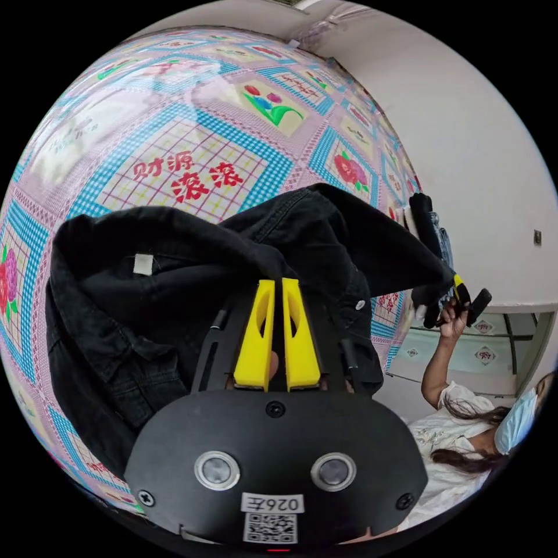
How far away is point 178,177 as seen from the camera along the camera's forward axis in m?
0.144

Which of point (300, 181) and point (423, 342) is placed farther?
point (423, 342)

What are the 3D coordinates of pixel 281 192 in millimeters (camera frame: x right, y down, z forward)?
(0, -134, 218)

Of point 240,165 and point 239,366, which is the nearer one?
point 239,366

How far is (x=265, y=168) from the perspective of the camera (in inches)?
8.10

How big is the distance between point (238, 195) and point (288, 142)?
16.0 centimetres

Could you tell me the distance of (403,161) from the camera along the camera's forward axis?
0.670 m

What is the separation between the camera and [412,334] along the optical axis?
2.055 m

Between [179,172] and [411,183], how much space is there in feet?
3.791

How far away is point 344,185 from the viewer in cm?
30.2

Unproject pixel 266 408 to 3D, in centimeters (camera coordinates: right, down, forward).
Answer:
(-0.5, 4.3, 4.7)

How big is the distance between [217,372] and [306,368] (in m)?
0.039

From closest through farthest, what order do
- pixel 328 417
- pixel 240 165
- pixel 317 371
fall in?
pixel 328 417 < pixel 317 371 < pixel 240 165

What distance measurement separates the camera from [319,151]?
270 mm

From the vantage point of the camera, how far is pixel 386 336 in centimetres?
39.7

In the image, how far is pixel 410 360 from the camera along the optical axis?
1.617m

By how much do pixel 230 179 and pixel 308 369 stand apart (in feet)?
0.718

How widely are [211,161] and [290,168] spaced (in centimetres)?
12.6

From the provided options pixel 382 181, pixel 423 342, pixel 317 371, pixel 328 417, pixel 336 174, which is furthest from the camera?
pixel 423 342

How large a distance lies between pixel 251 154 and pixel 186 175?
10.3 cm

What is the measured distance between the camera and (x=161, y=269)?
13.4cm

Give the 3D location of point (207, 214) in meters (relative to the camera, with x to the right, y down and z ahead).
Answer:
(-0.084, -0.079, 0.165)
